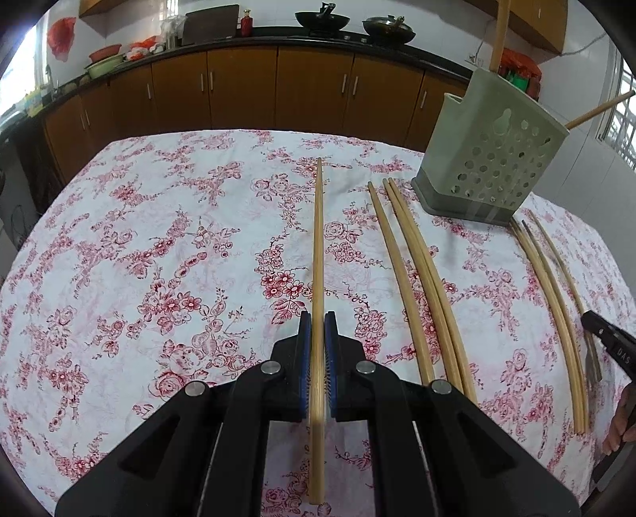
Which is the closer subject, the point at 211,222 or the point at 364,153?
the point at 211,222

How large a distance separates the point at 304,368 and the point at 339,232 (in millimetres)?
117

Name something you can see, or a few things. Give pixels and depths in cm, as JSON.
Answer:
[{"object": "long bamboo chopstick", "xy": [318, 238], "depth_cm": 16.9}, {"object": "pale green perforated utensil holder", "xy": [493, 158], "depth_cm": 15.9}]

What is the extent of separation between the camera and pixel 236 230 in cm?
16.9

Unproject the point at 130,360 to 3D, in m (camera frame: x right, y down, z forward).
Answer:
(-0.104, 0.057, 0.099)

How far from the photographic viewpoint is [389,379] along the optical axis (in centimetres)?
7.1

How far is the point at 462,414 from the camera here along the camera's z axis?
0.168 feet

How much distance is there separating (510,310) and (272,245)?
0.640ft

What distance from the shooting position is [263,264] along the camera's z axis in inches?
6.03

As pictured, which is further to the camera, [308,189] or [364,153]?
[364,153]

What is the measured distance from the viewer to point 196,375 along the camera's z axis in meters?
0.104

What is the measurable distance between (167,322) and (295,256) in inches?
3.60

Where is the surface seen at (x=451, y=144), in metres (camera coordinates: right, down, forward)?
(0.112, -0.095, 0.166)

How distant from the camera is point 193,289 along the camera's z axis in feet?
0.439

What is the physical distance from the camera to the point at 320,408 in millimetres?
98

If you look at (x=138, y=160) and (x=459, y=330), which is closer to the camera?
(x=459, y=330)

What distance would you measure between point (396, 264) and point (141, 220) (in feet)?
0.671

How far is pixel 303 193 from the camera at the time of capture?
0.204 meters
